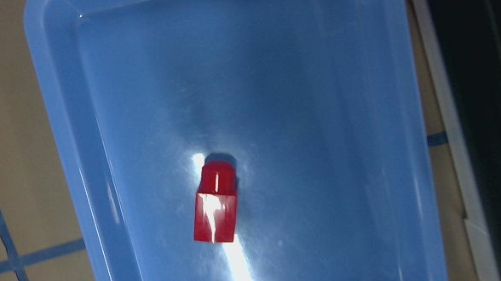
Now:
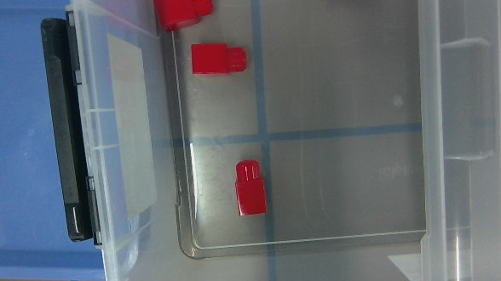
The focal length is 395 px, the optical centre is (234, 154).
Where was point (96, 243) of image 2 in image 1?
out of view
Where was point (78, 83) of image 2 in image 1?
out of view
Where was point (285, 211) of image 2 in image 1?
out of view
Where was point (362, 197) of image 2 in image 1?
out of view
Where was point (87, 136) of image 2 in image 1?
out of view
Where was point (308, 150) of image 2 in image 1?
out of view
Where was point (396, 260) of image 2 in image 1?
out of view
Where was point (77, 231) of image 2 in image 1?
out of view
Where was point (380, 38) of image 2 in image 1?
out of view
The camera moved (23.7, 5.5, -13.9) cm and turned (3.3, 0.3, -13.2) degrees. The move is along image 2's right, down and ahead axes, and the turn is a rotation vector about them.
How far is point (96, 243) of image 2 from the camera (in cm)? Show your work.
In image 1: out of view, so can't triangulate
Estimated depth ~ 30.3 cm
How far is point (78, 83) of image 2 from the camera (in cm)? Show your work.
In image 1: out of view, so can't triangulate
Estimated depth ~ 29.1 cm
